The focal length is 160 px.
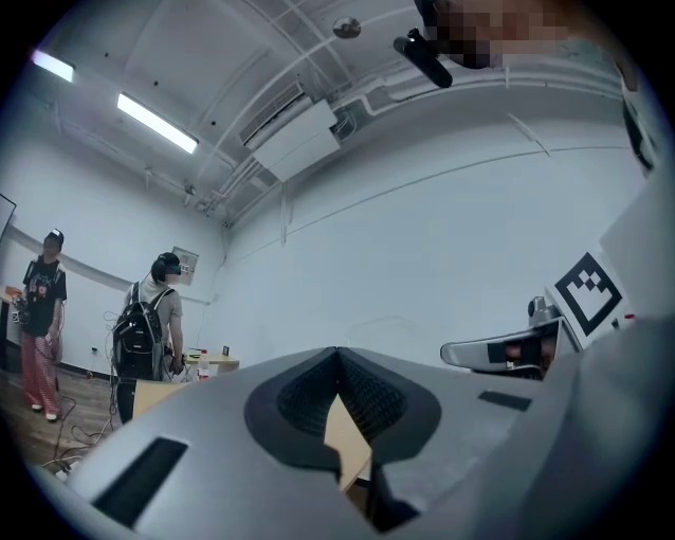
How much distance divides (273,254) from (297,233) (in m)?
0.413

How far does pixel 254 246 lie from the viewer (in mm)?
2157

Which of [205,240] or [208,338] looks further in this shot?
[205,240]

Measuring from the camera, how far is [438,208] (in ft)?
3.117

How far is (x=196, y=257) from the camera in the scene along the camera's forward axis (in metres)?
2.296

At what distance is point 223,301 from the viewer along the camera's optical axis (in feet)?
7.344

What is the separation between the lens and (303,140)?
4.529 ft

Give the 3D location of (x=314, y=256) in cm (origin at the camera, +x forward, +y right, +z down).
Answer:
(142.1, -20.5, -11.9)

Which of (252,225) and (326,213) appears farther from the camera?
(252,225)

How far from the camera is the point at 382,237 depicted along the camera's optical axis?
1.118 m

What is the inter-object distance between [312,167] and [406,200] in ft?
5.058

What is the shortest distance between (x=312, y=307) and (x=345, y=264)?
1.431 feet

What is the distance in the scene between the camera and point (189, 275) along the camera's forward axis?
7.097ft

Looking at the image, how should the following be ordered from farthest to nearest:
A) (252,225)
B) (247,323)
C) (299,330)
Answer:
1. (252,225)
2. (247,323)
3. (299,330)

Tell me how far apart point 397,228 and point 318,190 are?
3.746ft

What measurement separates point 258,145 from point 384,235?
67.78 inches

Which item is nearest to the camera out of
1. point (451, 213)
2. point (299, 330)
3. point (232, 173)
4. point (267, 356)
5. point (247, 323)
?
point (451, 213)

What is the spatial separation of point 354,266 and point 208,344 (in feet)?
8.873

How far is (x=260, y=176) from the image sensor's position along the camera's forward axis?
2146 millimetres

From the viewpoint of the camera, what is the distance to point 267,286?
1.676 metres

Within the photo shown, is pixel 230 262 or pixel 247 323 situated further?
pixel 230 262

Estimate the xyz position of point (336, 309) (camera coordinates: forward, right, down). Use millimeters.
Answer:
(1136, -4, 288)

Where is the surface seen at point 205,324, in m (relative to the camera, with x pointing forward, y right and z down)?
(2.184, -2.239, 0.937)
